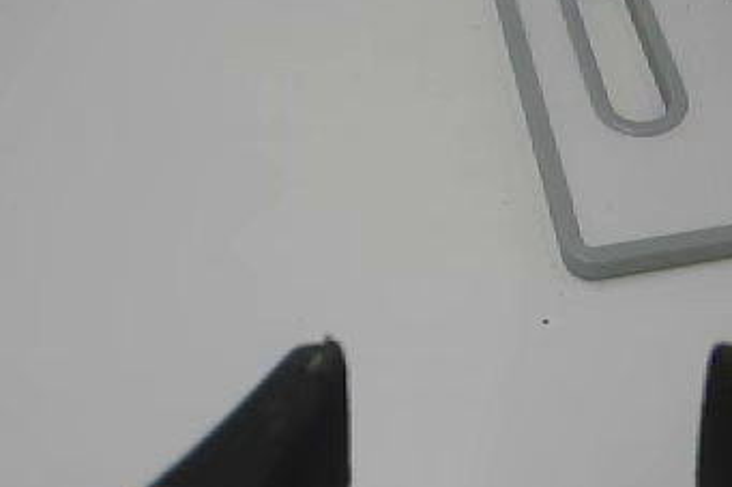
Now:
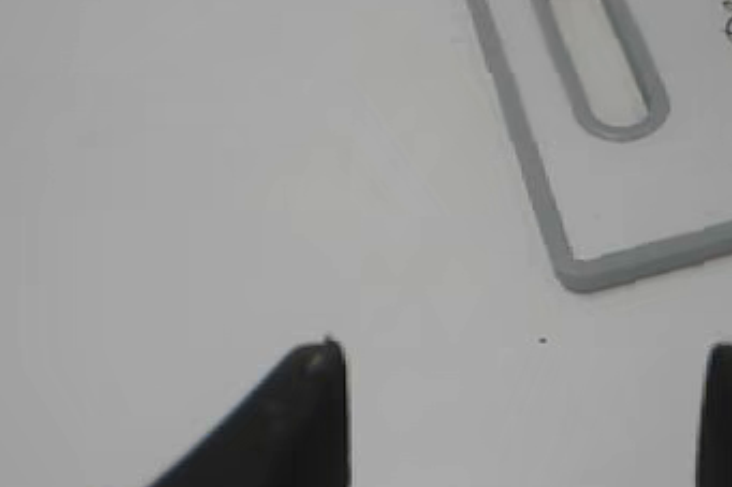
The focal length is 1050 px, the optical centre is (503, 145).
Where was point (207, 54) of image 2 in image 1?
[226, 19]
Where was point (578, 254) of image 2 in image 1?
[588, 240]
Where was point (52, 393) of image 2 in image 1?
[44, 337]
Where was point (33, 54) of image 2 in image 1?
[51, 4]
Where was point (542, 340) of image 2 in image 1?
[545, 322]
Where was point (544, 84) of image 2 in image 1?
[564, 76]
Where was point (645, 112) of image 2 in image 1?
[663, 110]
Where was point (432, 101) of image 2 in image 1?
[450, 84]
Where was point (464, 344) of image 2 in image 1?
[467, 322]
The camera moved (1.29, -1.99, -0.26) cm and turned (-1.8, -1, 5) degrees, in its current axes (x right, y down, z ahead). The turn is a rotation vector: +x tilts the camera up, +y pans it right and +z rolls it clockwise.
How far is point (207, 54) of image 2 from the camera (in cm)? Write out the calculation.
Match in image 1: (226, 19)
Lens distortion: small
Without the rotation = (226, 19) rotated by (1.8, 1, -5) degrees = (233, 10)
Shift in y = 10 - 54 = -44 px
Pixels from centre = 10 - 145 = -135 px
Depth = (focal length * move down - pixels from centre * move ahead) / shift = (1050 * (-1.99) - (-135) * (-0.26)) / (-44) = (-2089.5 - 35.1) / (-44) = -2124.6 / (-44) = 48.3 cm
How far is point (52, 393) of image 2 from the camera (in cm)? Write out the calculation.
Match in image 1: (44, 337)
Lens distortion: small
Without the rotation = (44, 337) rotated by (1.8, 1, -5) degrees = (85, 340)
Shift in y = 340 - 393 = -53 px
Pixels from centre = 340 - 145 = 195 px
Depth = (focal length * move down - pixels from centre * move ahead) / shift = (1050 * (-1.99) - 195 * (-0.26)) / (-53) = (-2089.5 - (-50.7)) / (-53) = -2038.8 / (-53) = 38.5 cm
